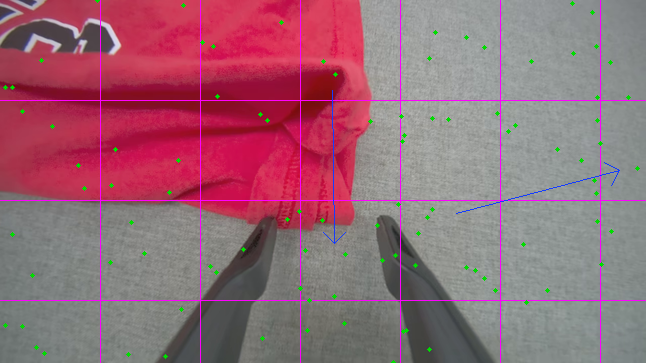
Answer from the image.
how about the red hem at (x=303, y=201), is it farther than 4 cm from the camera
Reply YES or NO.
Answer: YES
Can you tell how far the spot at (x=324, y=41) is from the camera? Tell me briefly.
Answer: Close to 14.2 cm.
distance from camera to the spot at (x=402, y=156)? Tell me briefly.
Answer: Approximately 12.9 cm.
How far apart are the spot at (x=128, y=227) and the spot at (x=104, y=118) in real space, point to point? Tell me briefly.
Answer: About 5.1 cm apart.
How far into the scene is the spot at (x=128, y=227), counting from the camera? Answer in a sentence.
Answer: The camera is 11.5 cm from the spot at (x=128, y=227).
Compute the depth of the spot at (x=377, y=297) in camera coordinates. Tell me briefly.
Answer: Approximately 11.1 cm.
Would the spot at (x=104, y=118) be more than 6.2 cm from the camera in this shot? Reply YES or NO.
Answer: YES
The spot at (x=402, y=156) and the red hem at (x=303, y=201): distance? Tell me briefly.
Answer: roughly 5.9 cm
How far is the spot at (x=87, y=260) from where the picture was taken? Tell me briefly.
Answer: Close to 11.1 cm.
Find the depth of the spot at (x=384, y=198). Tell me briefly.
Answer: 12.2 cm from the camera.
